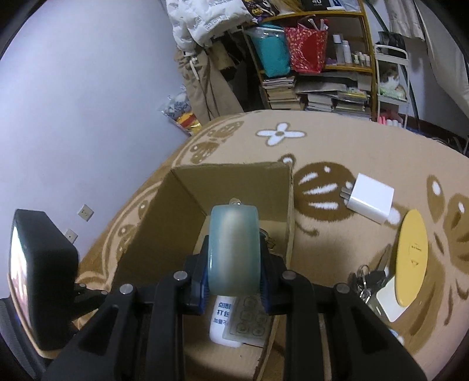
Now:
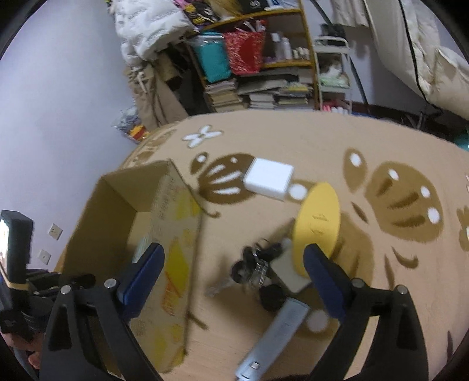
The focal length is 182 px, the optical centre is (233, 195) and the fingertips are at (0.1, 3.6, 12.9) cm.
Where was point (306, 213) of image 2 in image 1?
[405, 241]
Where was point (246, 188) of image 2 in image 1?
[348, 205]
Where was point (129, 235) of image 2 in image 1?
[196, 243]
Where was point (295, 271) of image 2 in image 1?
[397, 302]
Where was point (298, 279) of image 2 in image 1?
[398, 310]
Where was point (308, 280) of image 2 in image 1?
[403, 310]
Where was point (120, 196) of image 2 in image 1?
[190, 194]
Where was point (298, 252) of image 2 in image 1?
[400, 282]
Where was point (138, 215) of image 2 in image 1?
[208, 220]
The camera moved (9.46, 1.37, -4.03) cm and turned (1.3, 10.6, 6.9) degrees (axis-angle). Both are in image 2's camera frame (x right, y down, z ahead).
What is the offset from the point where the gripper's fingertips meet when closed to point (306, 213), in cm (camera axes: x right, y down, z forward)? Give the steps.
Same point in image 1: (405, 241)
Lens distortion: too large to triangulate
Depth by eye ≈ 21.4 cm
Right of the camera ≈ 9.2 cm
Down from the camera ≈ 2.3 cm
From the fingertips = (right, down, depth) − fingertips = (9.2, 2.3, 21.4) − (0.1, 3.6, 12.9) = (9.1, -1.3, 8.5) cm
Between the fingers? no
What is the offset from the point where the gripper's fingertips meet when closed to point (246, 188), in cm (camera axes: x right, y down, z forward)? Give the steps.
Same point in image 1: (348, 205)
Lens distortion: too large to triangulate
Depth by eye ≈ 27.4 cm
Right of the camera ≈ 2.1 cm
Down from the camera ≈ -1.1 cm
From the fingertips = (right, down, depth) − fingertips = (2.1, -1.1, 27.4) − (0.1, 3.6, 12.9) = (2.0, -4.7, 14.5) cm
Between the fingers? no
